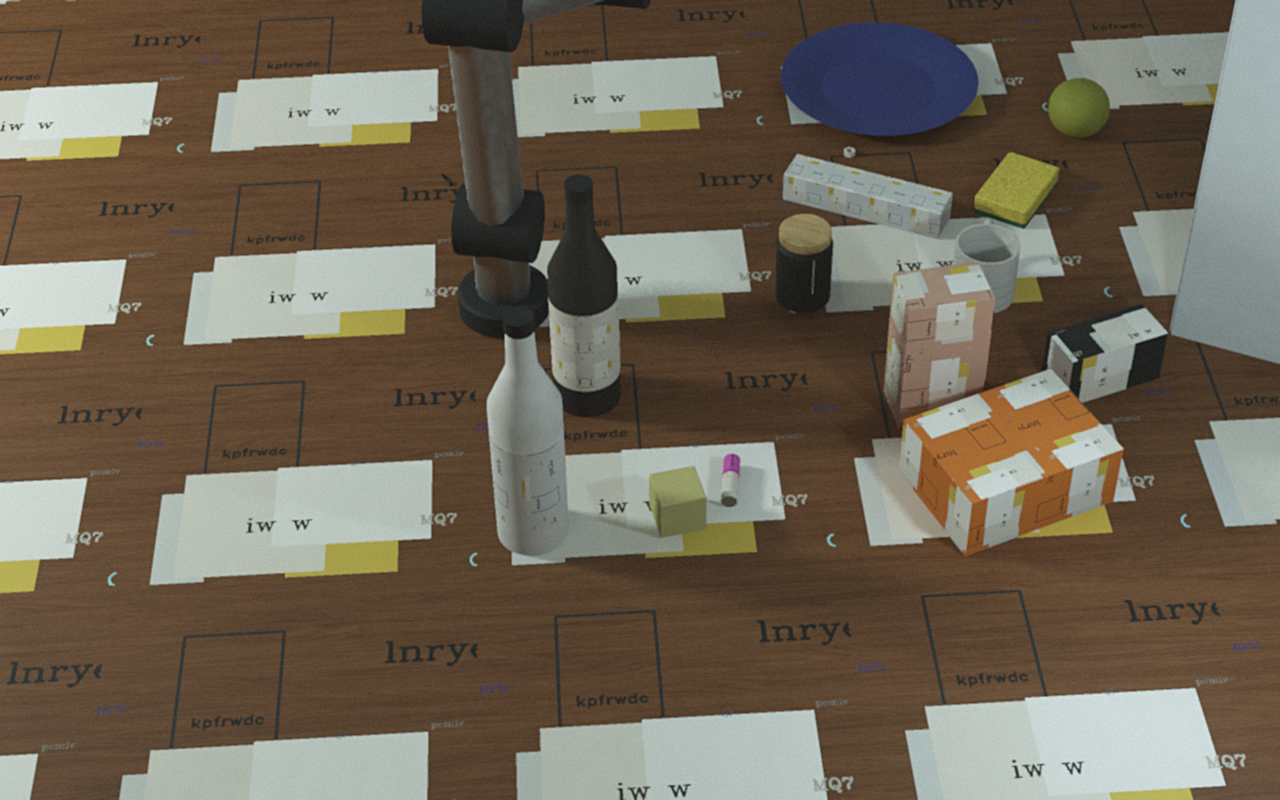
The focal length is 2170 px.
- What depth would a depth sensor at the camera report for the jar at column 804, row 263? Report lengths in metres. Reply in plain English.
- The jar at column 804, row 263 appears at a camera distance of 2.51 meters.
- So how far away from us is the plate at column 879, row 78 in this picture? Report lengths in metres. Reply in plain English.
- Looking through the camera, the plate at column 879, row 78 is about 2.91 meters away.
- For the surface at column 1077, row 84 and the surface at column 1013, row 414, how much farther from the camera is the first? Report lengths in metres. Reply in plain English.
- Seen from the camera, the surface at column 1077, row 84 lies further off than the surface at column 1013, row 414 by about 0.46 meters.
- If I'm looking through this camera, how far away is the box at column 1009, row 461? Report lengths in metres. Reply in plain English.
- Seen from the camera, the box at column 1009, row 461 lies at a depth of 2.27 meters.
